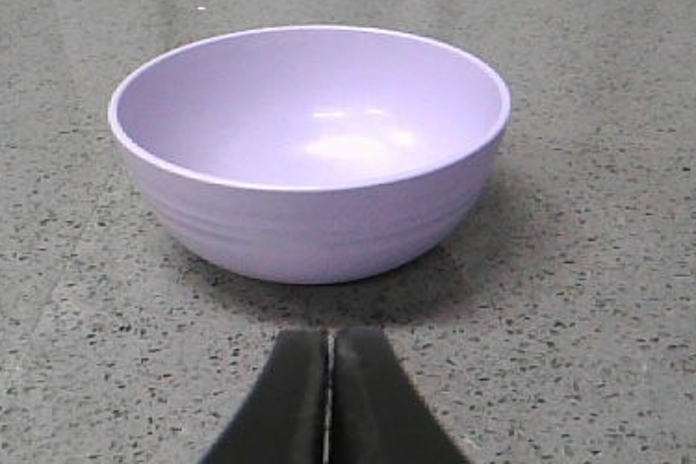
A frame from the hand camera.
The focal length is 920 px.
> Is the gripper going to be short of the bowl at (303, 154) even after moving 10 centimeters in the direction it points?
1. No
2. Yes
2. Yes
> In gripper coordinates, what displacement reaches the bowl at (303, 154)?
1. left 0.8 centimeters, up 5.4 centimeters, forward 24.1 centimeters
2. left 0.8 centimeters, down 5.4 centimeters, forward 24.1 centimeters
2. left 0.8 centimeters, down 5.4 centimeters, forward 24.1 centimeters
